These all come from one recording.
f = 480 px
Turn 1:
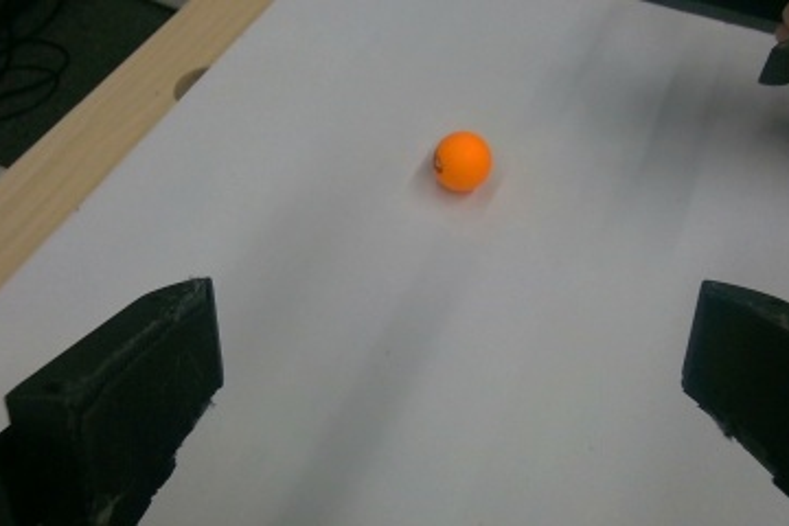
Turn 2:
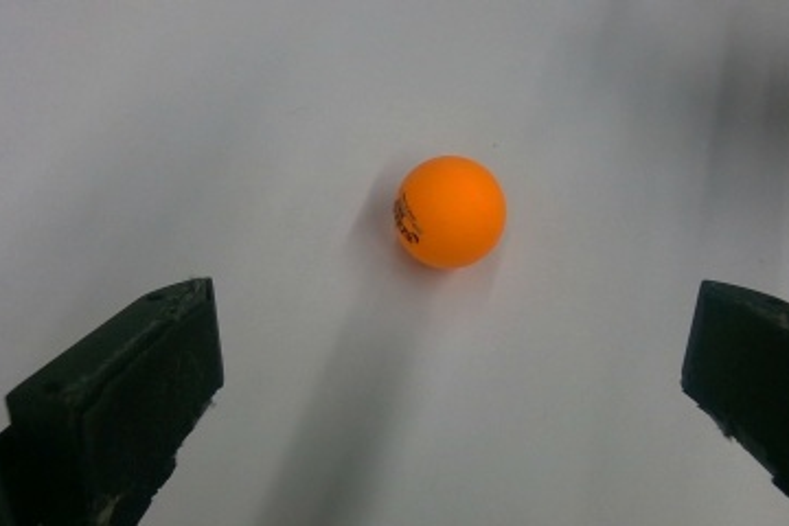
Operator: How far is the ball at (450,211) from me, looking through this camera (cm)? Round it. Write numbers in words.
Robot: Sixteen centimetres.
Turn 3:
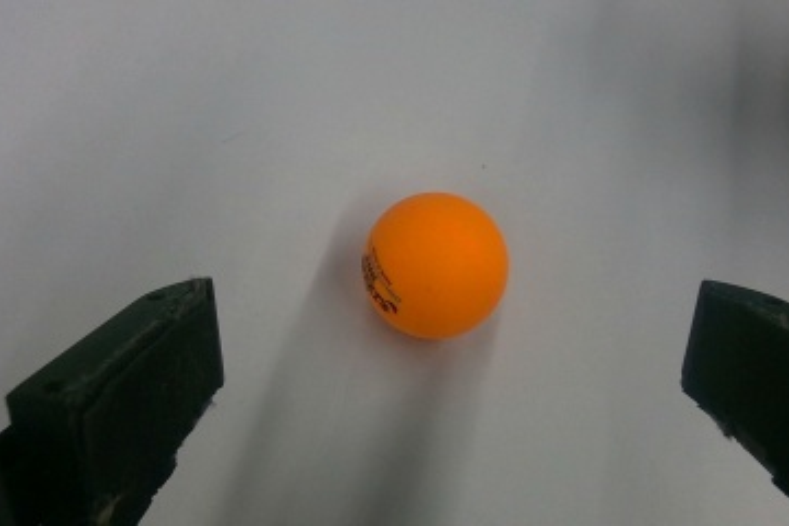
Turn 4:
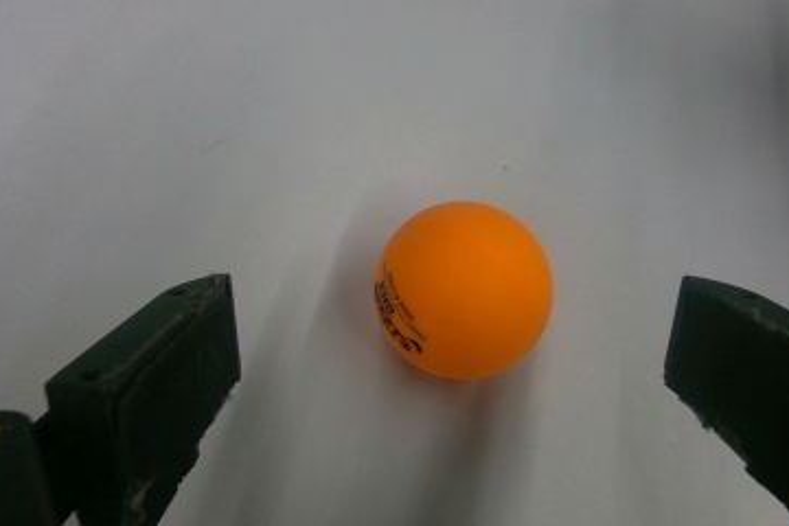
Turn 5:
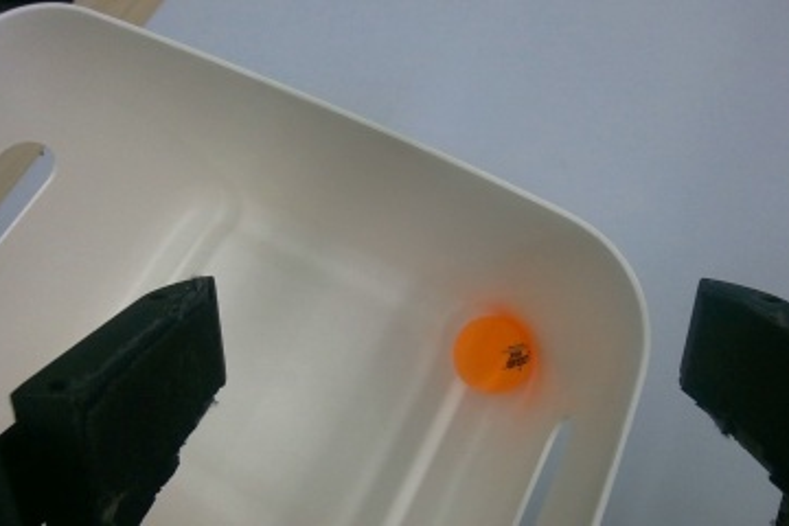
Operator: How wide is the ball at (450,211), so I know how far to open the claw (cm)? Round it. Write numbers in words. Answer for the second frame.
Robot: Four centimetres.
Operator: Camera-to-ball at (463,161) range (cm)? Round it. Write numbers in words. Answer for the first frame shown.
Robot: Thirty-one centimetres.
